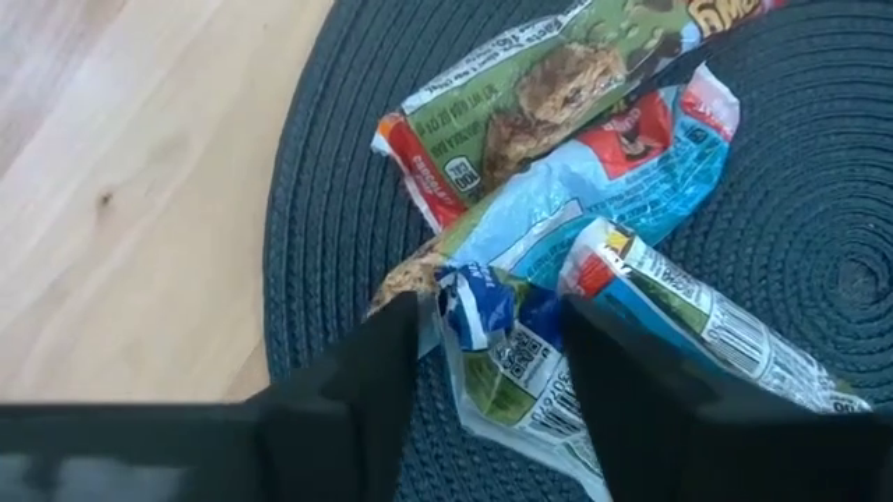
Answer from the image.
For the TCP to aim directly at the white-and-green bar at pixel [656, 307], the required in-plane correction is 4.3 cm to the right and 0.2 cm up.
